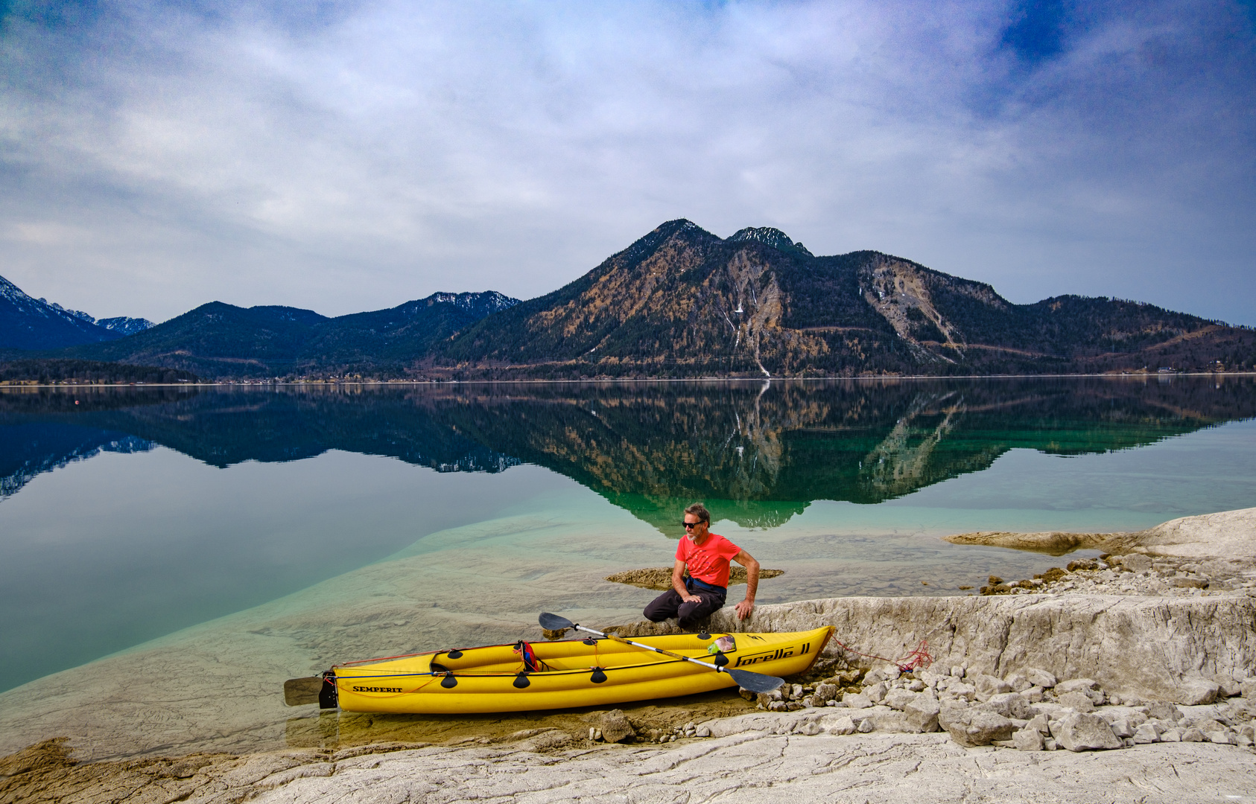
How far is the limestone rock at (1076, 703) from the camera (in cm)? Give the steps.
Endpoints: (1058, 699), (1094, 705)
Physical size ≈ 35.4 cm
Size in pixels = √((1094 - 1058)² + (705 - 699)²) = 36 px
Focal length ≈ 640 px
Distance from the camera = focal length × physical size / size in pixels = 640 × 35.4 / 36 = 629.3 cm
